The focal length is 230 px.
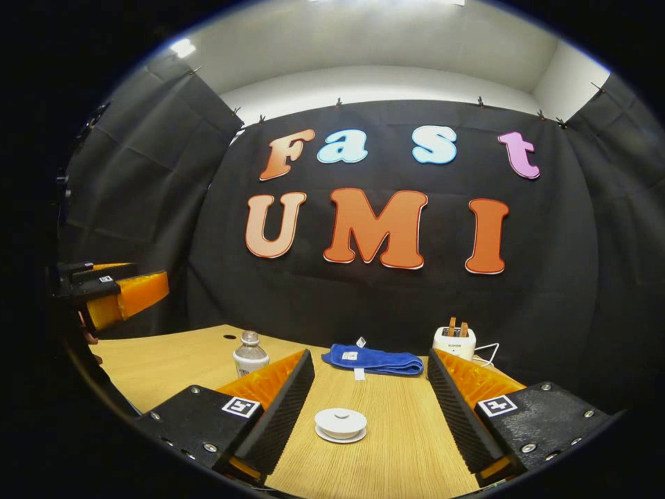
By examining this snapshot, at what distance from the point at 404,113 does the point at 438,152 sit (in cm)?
33.2

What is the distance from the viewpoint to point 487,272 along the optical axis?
23.03 inches

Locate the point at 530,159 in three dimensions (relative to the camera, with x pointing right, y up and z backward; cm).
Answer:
(80.6, 45.2, -56.5)

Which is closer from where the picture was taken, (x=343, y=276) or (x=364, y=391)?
(x=364, y=391)

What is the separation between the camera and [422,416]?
30.1 cm

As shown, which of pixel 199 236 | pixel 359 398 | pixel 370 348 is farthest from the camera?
pixel 199 236

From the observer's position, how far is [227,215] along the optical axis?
3.205 feet

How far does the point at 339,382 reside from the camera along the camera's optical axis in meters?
0.489

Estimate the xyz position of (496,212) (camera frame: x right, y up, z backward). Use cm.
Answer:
(55.5, 15.3, -59.6)

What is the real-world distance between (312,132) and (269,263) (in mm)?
722

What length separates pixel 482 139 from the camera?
66.9 centimetres

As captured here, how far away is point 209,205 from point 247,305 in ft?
2.024

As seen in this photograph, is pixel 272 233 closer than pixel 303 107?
Yes

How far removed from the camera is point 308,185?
2.825 feet

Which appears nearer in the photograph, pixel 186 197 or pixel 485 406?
pixel 485 406

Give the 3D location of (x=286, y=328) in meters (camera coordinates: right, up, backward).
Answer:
(-0.189, -0.345, -0.799)

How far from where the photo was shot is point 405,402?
37.2 centimetres

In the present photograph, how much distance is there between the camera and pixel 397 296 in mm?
689

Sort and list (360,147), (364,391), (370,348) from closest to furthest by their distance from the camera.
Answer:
(364,391) → (370,348) → (360,147)

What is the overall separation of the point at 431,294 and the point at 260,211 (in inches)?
30.39

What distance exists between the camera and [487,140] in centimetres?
66.1

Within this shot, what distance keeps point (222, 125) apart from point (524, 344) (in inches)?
75.98

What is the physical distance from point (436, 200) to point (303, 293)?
1.986 feet
